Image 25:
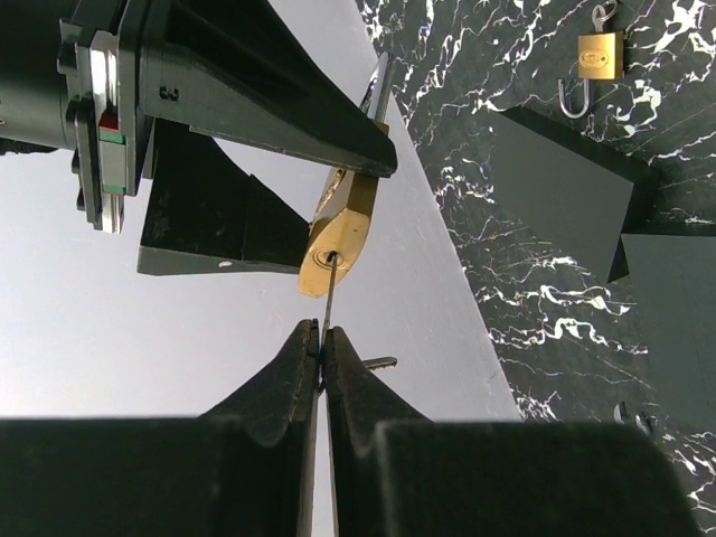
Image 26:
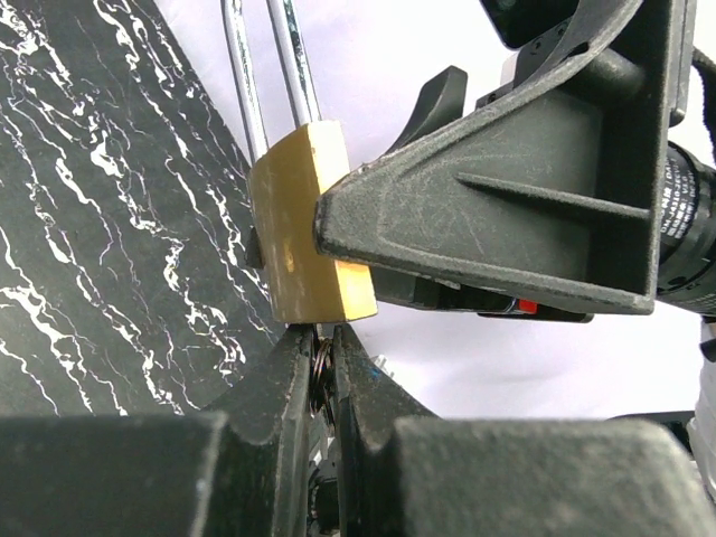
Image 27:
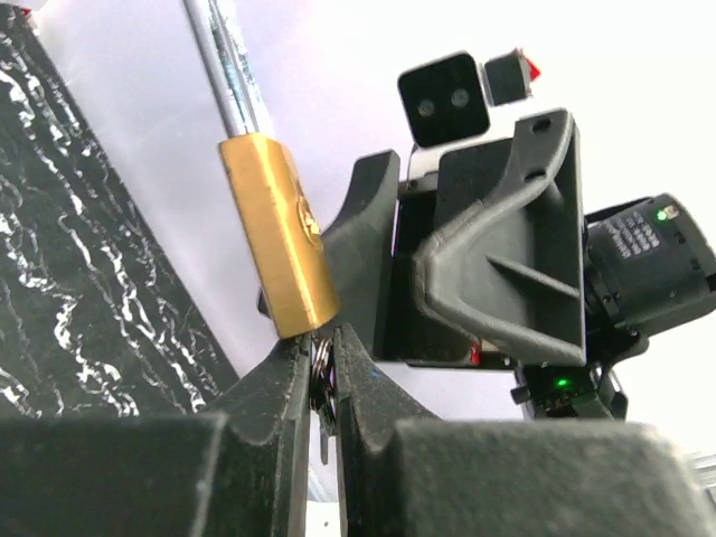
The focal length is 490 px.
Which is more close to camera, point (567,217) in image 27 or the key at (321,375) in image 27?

The key at (321,375) in image 27.

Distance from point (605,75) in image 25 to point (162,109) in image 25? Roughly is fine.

Approx. 34 centimetres.

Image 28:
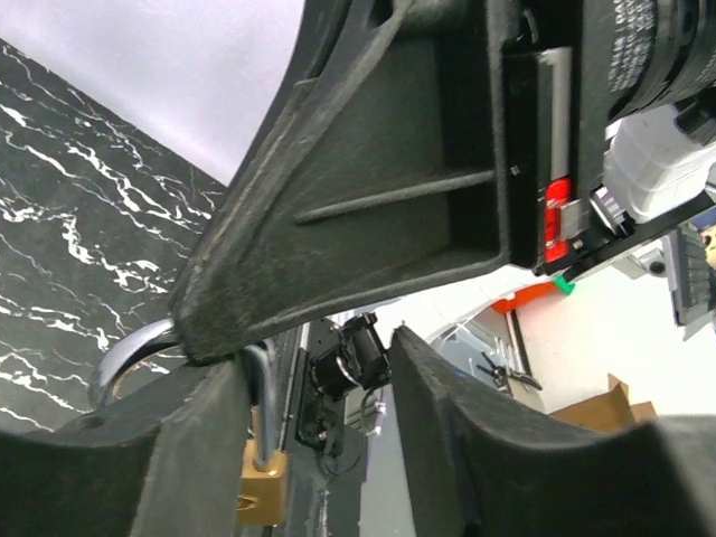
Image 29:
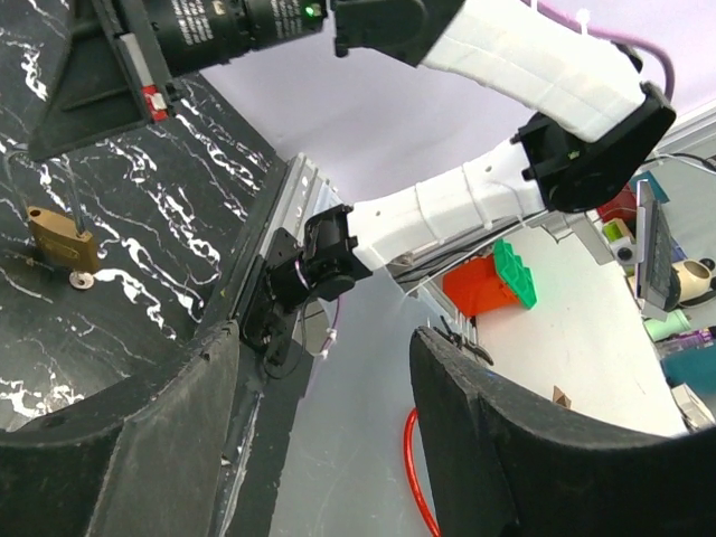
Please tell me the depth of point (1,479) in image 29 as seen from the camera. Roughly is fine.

Approx. 4 centimetres.

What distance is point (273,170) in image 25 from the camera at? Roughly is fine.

Approx. 69 centimetres.

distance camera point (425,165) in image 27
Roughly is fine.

Approx. 25 centimetres.

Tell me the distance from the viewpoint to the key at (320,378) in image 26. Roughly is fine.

Approx. 12 centimetres.

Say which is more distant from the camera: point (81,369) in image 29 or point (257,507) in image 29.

Point (257,507) in image 29.

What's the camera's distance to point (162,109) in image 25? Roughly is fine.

Approx. 13 centimetres.

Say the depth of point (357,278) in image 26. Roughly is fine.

Approx. 11 centimetres.

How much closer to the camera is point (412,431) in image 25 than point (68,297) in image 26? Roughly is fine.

41 centimetres.

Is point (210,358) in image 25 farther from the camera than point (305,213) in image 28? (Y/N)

Y.

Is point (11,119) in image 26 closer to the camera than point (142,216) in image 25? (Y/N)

Y.

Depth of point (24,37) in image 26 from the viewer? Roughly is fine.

Approx. 49 centimetres.

